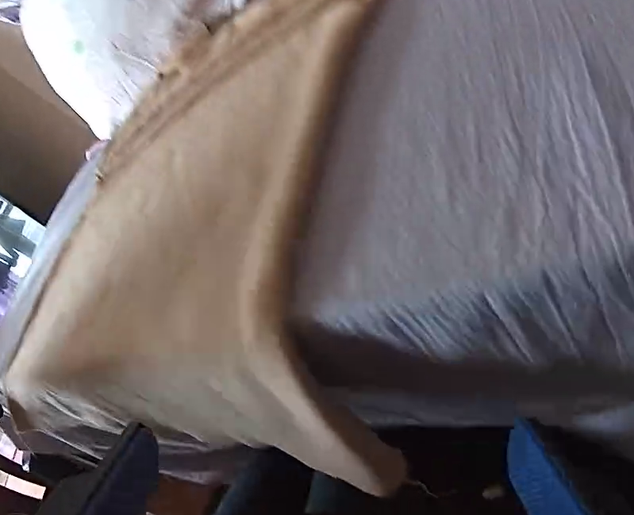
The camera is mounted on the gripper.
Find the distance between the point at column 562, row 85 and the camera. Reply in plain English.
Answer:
Depth: 10.9 cm.
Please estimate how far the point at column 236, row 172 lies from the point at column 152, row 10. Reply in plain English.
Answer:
It comes to 44.7 cm.
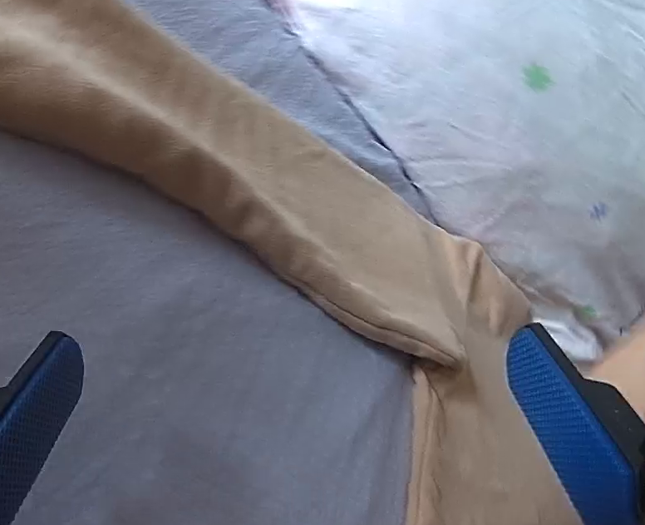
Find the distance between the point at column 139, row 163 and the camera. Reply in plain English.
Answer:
Depth: 17.5 cm.
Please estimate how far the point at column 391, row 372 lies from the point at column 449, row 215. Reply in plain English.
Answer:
It comes to 20.0 cm.
